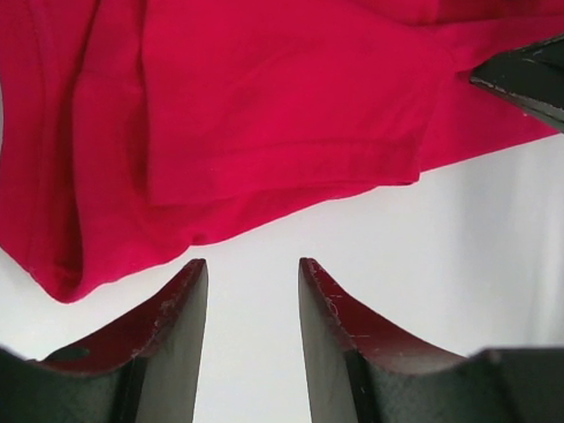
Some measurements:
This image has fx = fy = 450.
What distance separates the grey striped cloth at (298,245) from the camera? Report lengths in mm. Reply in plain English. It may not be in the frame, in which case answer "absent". absent
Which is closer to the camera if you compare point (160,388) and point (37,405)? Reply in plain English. Point (37,405) is closer to the camera.
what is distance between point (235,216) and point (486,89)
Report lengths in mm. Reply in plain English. Approximately 181 mm.
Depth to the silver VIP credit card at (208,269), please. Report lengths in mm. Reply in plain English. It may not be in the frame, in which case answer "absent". absent
